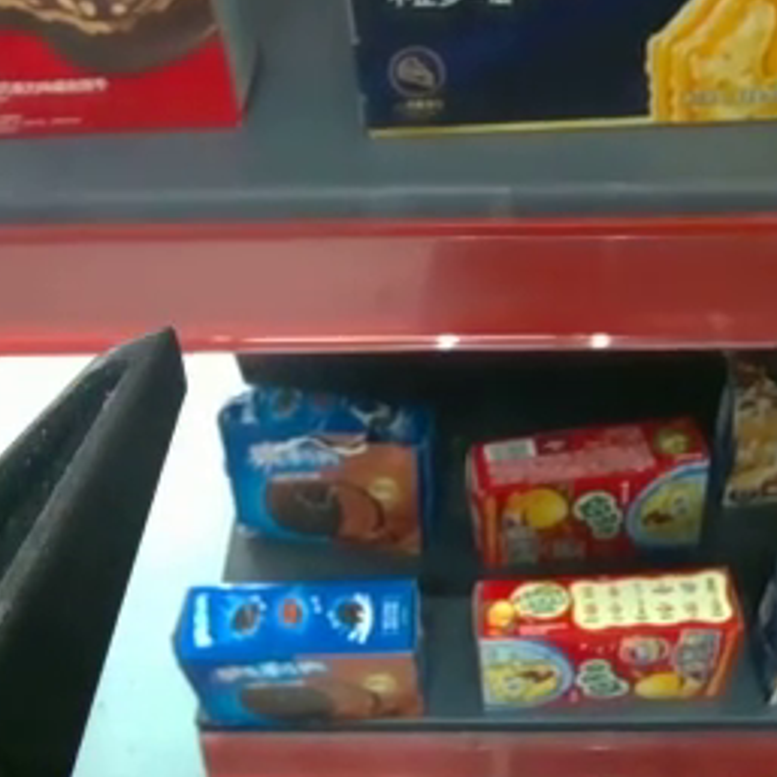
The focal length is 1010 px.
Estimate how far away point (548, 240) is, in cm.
29.4
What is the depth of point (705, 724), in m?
0.60
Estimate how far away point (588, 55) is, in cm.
29.8
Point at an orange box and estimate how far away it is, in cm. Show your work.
Pixel: (588, 639)
Opposite edges: (480, 647), (740, 632)
Apparent span = √((740 − 480)² + (647 − 632)²) = 260 px
True span ≈ 14.6 cm
Depth = focal length × true span ÷ apparent span = 1010 × 14.6 ÷ 260 = 56.7 cm
